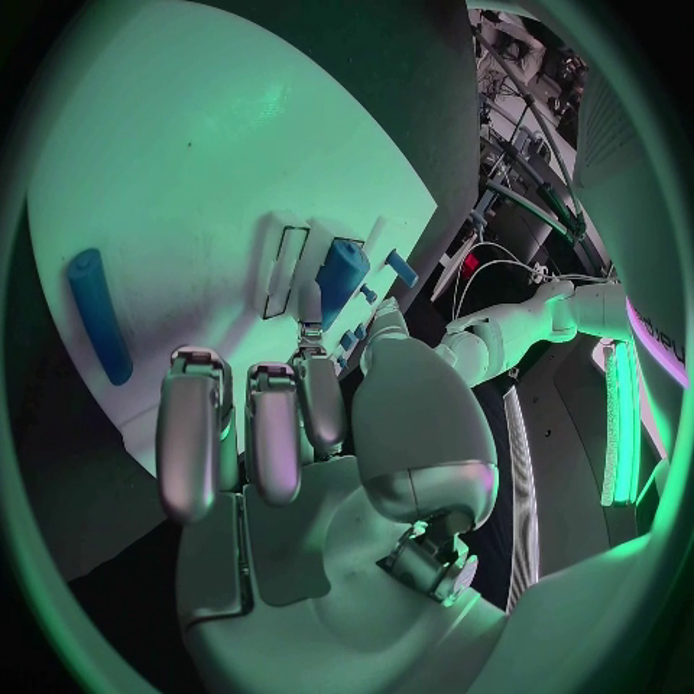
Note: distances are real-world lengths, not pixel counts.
Input: Distance from the spot at column 344, row 263 to the spot at column 474, row 169?
Output: Roughly 41.3 cm.
Input: Find the real distance, not the image one, between the spot at column 499, row 444 and the spot at column 503, row 464.
Output: Best guess: 20.5 cm.
Input: In three-dimensional space, how far apart are the spot at column 300, row 258 and the spot at column 239, row 301?
Output: Estimated: 4.4 cm.
Input: I want to know how far the spot at column 503, row 464 is from the camera.
Output: 146.5 cm, roughly.
Input: What's the camera's distance to the spot at column 300, row 258?
Output: It's about 11.1 cm away.
Input: How far is the spot at column 499, row 444 from me, looking through this camera?
Output: It's about 162.3 cm away.
Input: Is the spot at column 239, row 301 further away from the camera than the spot at column 242, row 174? (Y/N)
Output: Y.
Input: Tell me which of the spot at column 344, row 263 and the spot at column 474, row 169 sits nearer to the lens.
Output: Looks like the spot at column 344, row 263.
